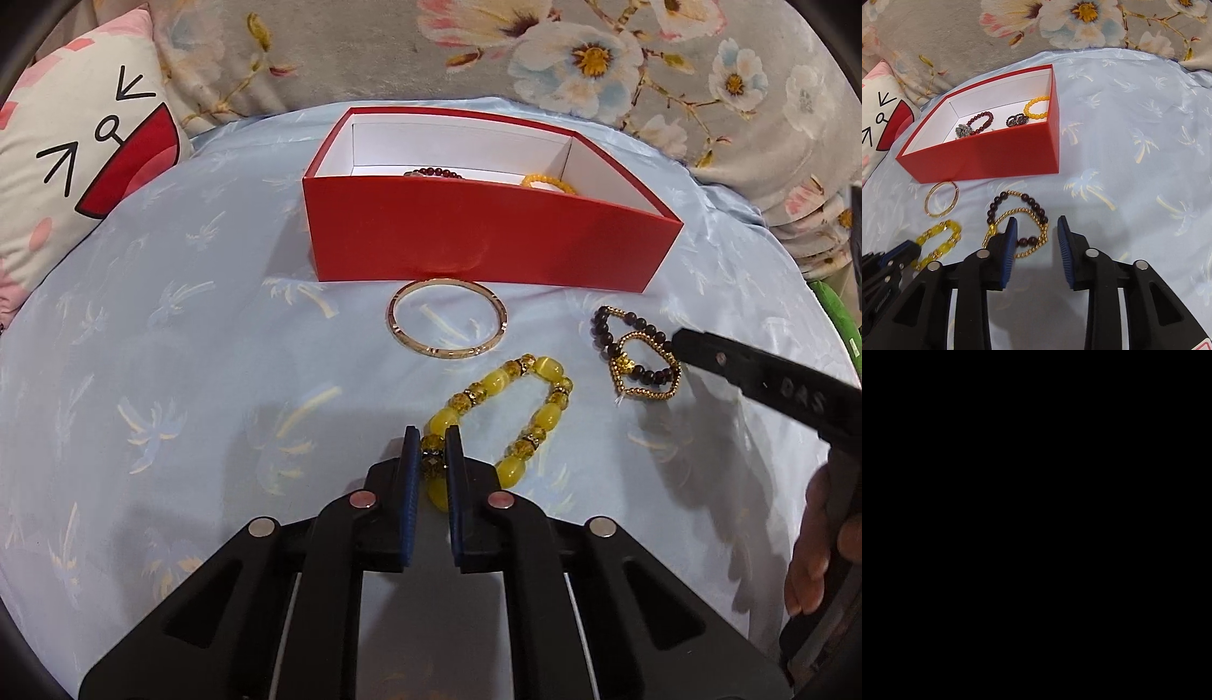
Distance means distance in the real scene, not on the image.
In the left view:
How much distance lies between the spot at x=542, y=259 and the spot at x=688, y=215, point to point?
359 millimetres.
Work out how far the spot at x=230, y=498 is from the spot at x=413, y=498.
80 millimetres.
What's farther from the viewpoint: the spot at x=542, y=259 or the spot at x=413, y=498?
The spot at x=542, y=259.
